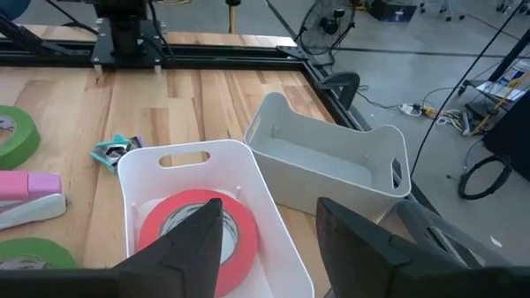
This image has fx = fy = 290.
<question>If this shot were printed on clear film and looked at from the back, would the green tape roll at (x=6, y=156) appear on the right or left of the red tape?</question>
<answer>right</answer>
<question>If you flipped this picture across its vertical axis, on which side of the red tape would the green tape roll be: right or left?</question>
<answer>right</answer>
<question>If the photo were mistakenly rotated 180 degrees and then flipped top-to-bottom, which side of centre would the pink stapler be on, left or right?</question>
<answer>right</answer>
<question>If the pink stapler swapped spots with whatever lies at the centre of the frame, would the pink stapler head right or left?</question>
<answer>right</answer>
<question>Compared with the red tape, does the green tape roll have more room between it and the photo's bottom edge?</question>
<answer>yes</answer>
